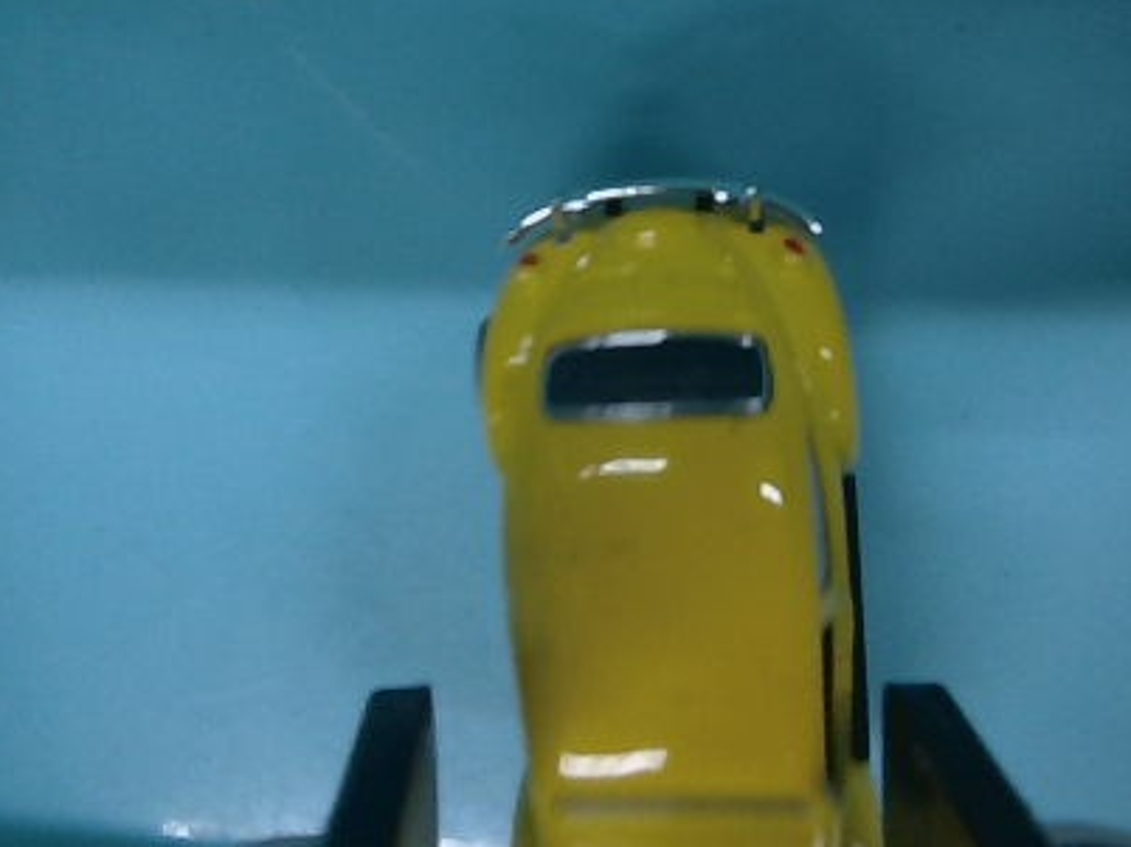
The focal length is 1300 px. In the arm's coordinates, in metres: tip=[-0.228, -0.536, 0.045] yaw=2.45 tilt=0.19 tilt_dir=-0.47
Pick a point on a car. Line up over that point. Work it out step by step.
Car: at (671, 403)
Going straight down, the gripper lands at: (659, 764)
Gap right in the picture: about 0.001 m
Gap up in the picture: about 0.045 m
Picture right, in the arm's axes = (cos(yaw), sin(yaw)) = (cos(2.45), sin(2.45)) = (-0.770, 0.638)
Picture up, in the arm's axes = (-sin(yaw), cos(yaw)) = (-0.638, -0.770)
Move = gap right * picture right + gap up * picture up = 0.001 * (-0.770, 0.638) + 0.045 * (-0.638, -0.770) = (-0.029, -0.034) m
New position = tip + move = (-0.228, -0.536) + (-0.029, -0.034) = (-0.257, -0.570) m
Distance to move = sqrt((-0.029)^2 + (-0.034)^2) = 0.045 m
Already lined up (within 0.02 m)? 0.045 >= 0.02, so no
